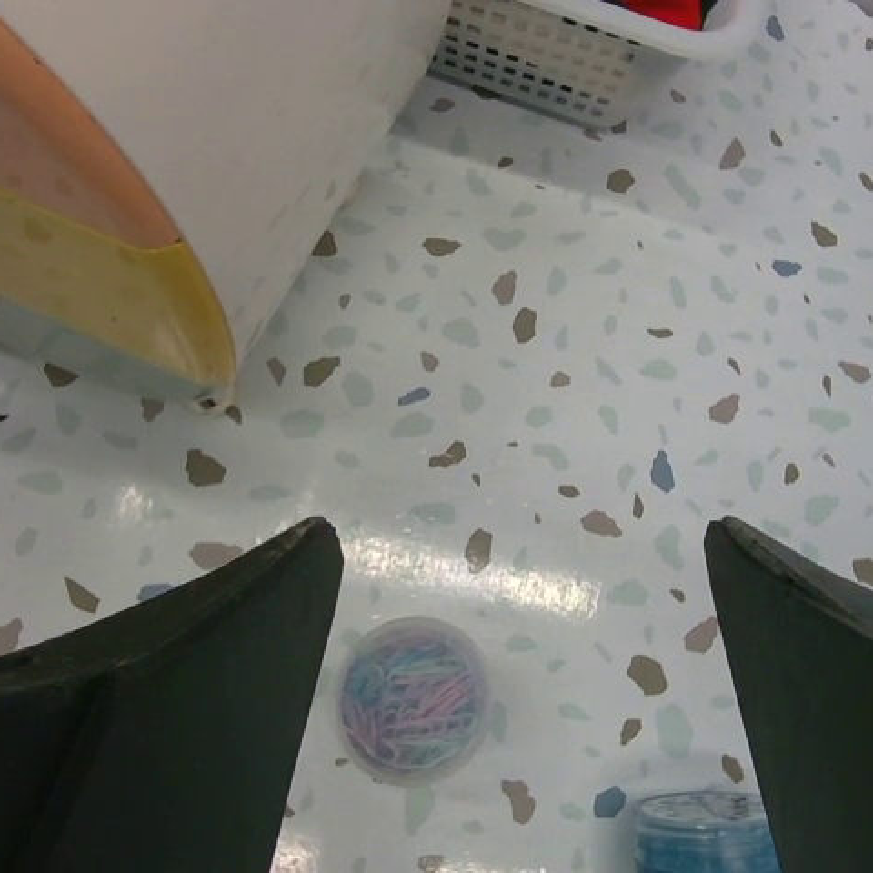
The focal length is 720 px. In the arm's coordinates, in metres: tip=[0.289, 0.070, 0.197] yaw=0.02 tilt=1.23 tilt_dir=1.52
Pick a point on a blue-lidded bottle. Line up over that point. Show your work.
Blue-lidded bottle: at (704, 832)
Where the gripper would land: (441, 625)
Gap right in the image ≈ 0.095 m
Gap up in the image ≈ -0.079 m
Image right, in the arm's axes = (cos(yaw), sin(yaw)) = (cos(0.02), sin(0.02)) = (1.000, 0.020)
Image up, in the arm's axes = (-sin(yaw), cos(yaw)) = (-0.020, 1.000)
Move = gap right × image right + gap up × image up = 0.095 × (1.000, 0.020) + (-0.079) × (-0.020, 1.000) = (0.097, -0.077) m
New position = tip + move = (0.289, 0.070) + (0.097, -0.077) = (0.386, -0.007) m
Distance to move = √(0.097² + (-0.077)²) = 0.124 m
Lined up to begin with (within 0.02 m)? 0.124 ≥ 0.02, so no
